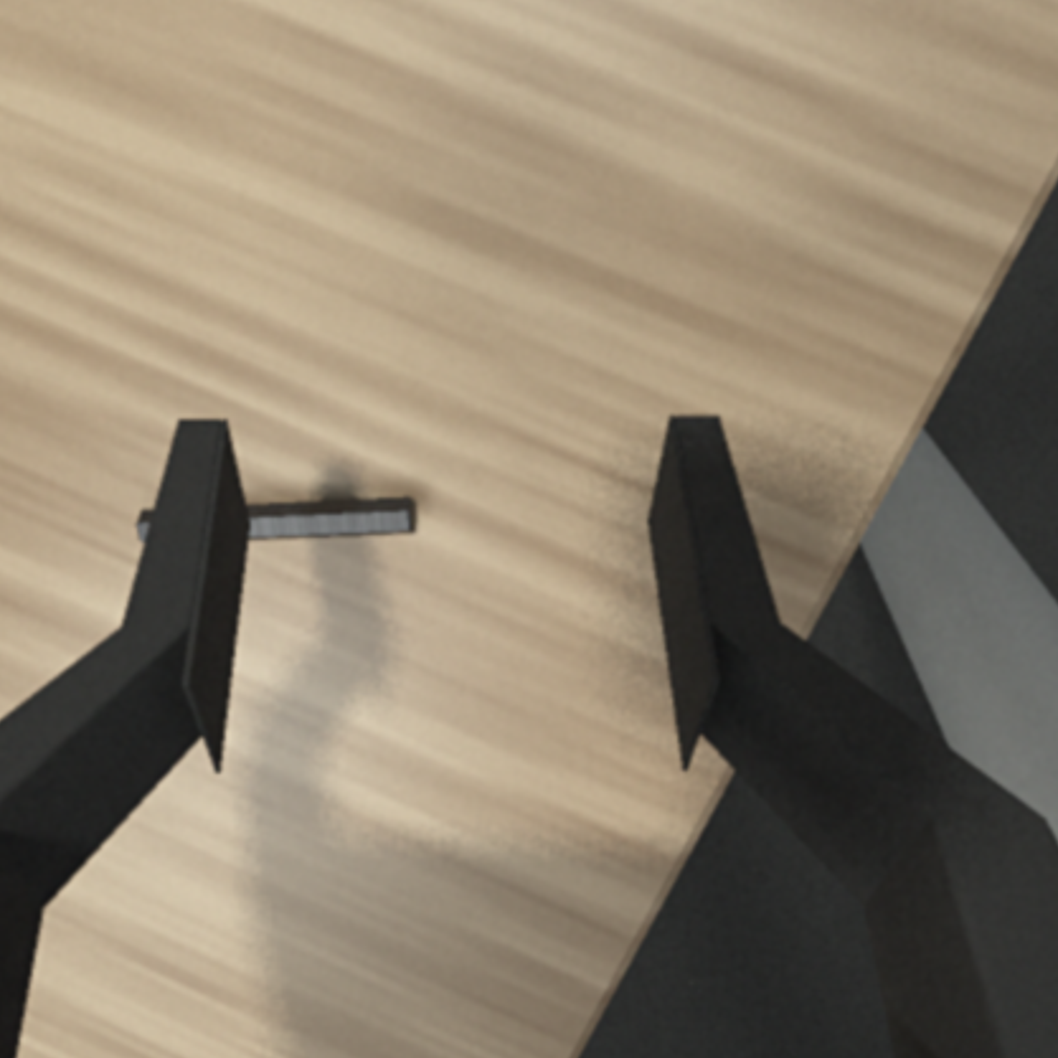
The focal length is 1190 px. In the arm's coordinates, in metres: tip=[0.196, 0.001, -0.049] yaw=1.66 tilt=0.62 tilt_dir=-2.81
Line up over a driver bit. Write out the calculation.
Driver bit: pixel (323, 518)
Where the gripper would land if it went straight down: (494, 388)
Offset right in the picture ≈ -0.027 m
Offset up in the picture ≈ -0.021 m
Picture right, in the arm's axes = (cos(yaw), sin(yaw)) = (cos(1.66), sin(1.66)) = (-0.089, 0.996)
Picture up, in the arm's axes = (-sin(yaw), cos(yaw)) = (-0.996, -0.089)
Move = offset right · picture right + offset up · picture up = -0.027 · (-0.089, 0.996) + (-0.021) · (-0.996, -0.089) = (0.023, -0.025) m
Target = tip + move = (0.196, 0.001) + (0.023, -0.025) = (0.219, -0.024) m
Distance to move = √(0.023² + (-0.025)²) = 0.034 m
Lined up before moving (within 0.02 m)? 0.034 ≥ 0.02, so no
